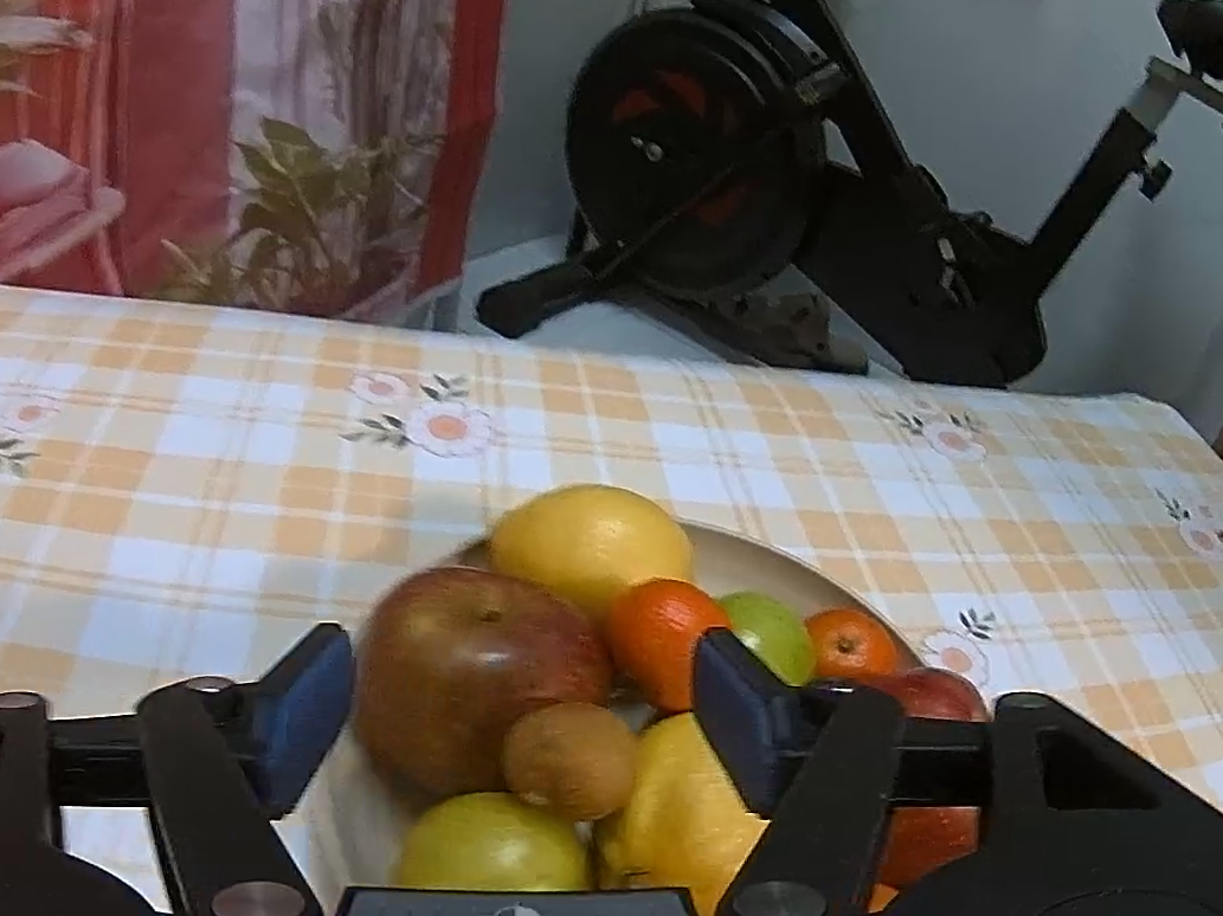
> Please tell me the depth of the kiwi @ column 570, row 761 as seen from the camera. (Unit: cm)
18.3 cm
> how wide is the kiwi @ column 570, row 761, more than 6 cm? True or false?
False
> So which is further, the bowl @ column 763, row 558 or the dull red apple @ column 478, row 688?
The bowl
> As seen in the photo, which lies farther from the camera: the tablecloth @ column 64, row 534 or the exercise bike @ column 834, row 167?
The exercise bike
